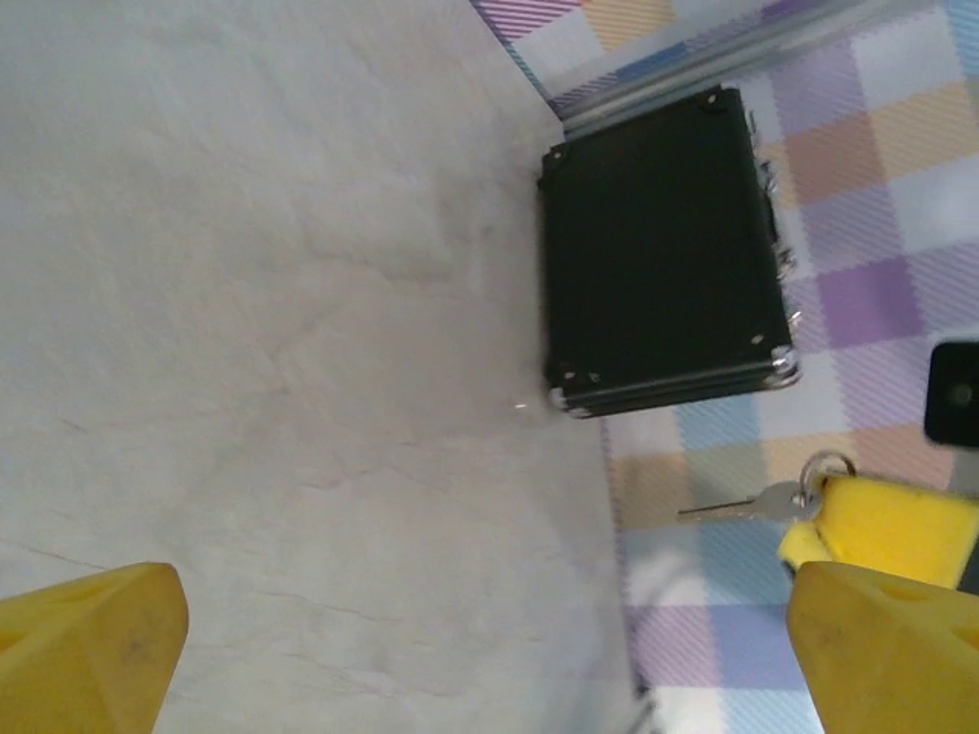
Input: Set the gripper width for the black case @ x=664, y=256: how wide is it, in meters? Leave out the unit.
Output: 0.21
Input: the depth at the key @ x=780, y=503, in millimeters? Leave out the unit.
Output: 183
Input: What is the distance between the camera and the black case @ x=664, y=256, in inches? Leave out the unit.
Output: 21
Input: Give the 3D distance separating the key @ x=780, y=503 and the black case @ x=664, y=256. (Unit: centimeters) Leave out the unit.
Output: 39
